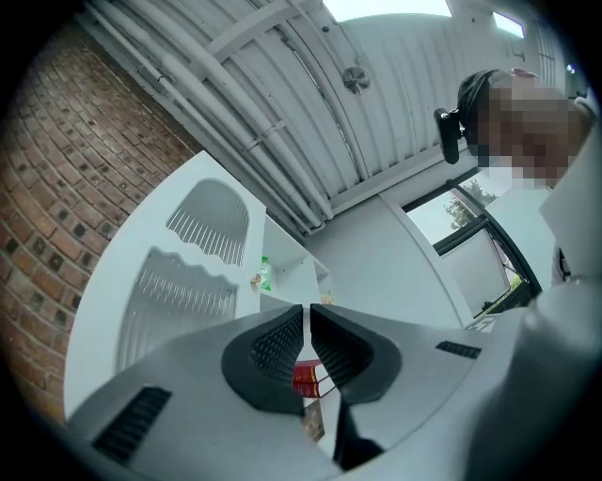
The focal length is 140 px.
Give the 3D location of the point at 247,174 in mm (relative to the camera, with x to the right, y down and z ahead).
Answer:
(-433, -514, 1065)

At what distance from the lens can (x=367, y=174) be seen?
1538 mm

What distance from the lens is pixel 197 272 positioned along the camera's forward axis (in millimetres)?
222

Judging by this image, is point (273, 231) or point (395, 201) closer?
point (273, 231)

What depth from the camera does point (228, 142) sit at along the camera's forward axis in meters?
0.839

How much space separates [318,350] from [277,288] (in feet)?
2.440

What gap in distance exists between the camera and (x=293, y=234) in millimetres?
1575

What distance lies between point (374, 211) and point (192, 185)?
5.149 feet

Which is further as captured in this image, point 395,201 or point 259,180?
point 395,201

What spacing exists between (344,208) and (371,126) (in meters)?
0.940

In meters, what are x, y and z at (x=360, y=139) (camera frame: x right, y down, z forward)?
(0.618, -1.013, 1.238)

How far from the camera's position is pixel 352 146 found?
1289mm

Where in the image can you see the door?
(179, 291)

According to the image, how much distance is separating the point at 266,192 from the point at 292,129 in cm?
65.2

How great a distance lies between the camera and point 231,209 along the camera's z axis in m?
0.380

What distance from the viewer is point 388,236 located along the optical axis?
1.212 metres

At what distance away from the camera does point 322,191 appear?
169.0 cm

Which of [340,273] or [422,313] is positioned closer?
[422,313]
